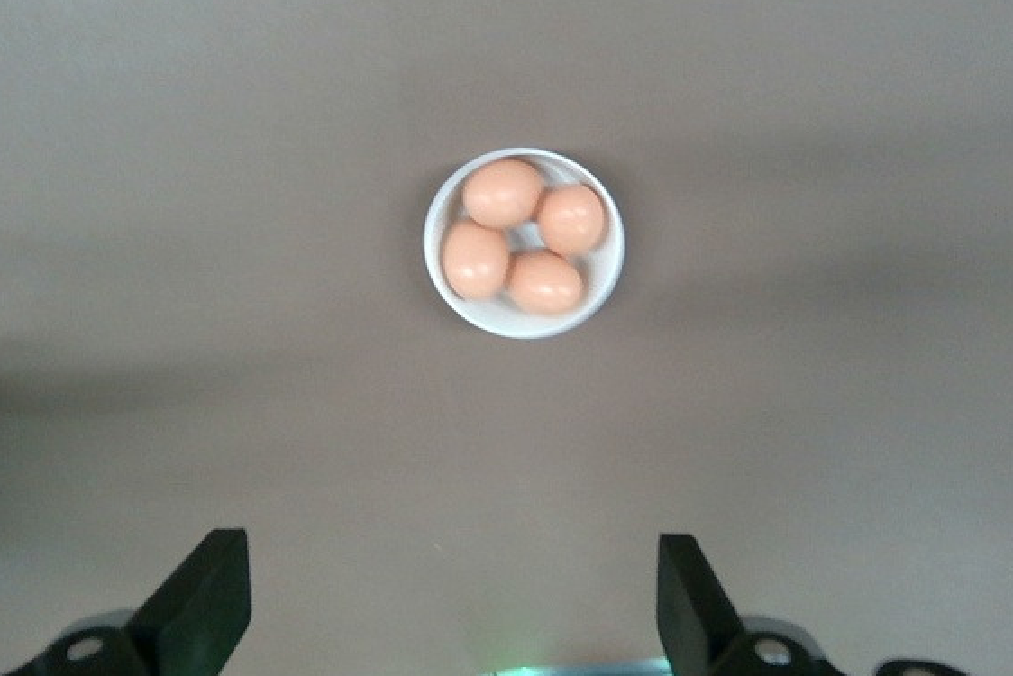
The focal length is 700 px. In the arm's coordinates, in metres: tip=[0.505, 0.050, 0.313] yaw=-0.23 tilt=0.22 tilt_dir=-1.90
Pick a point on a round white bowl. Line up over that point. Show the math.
Round white bowl: pixel (433, 229)
Going straight down, the gripper lands at: (492, 240)
Gap right in the image ≈ -0.036 m
Gap up in the image ≈ 0.006 m
Image right, in the arm's axes = (cos(yaw), sin(yaw)) = (cos(-0.23), sin(-0.23)) = (0.974, -0.228)
Image up, in the arm's axes = (-sin(yaw), cos(yaw)) = (0.228, 0.974)
Move = gap right × image right + gap up × image up = -0.036 × (0.974, -0.228) + 0.006 × (0.228, 0.974) = (-0.034, 0.014) m
Goal = tip + move = (0.505, 0.050) + (-0.034, 0.014) = (0.471, 0.064) m
Length of the move = √((-0.034)² + 0.014²) = 0.037 m
Already lined up (within 0.02 m)? 0.037 ≥ 0.02, so no
